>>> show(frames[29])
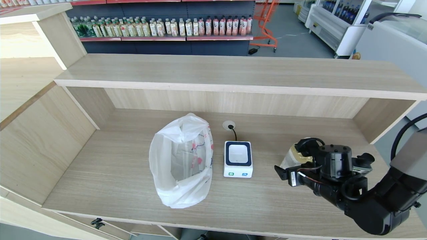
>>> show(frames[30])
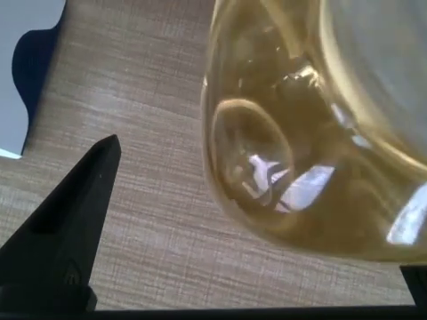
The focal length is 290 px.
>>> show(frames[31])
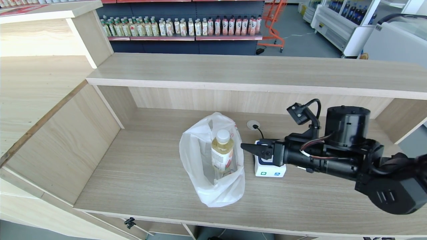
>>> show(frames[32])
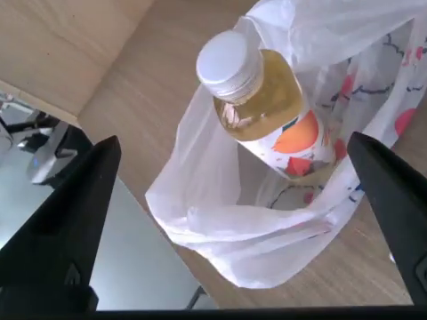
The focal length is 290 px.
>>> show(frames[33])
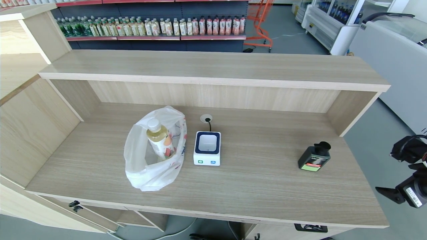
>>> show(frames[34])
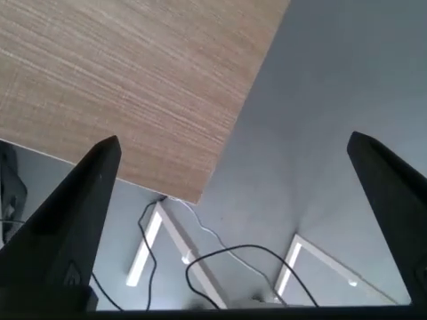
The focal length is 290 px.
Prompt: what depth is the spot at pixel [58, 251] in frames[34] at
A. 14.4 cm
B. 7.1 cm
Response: B. 7.1 cm

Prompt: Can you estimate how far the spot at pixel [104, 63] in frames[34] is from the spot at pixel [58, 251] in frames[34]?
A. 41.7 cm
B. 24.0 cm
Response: B. 24.0 cm

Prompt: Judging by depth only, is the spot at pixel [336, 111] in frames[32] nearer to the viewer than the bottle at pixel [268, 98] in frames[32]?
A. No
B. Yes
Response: A. No

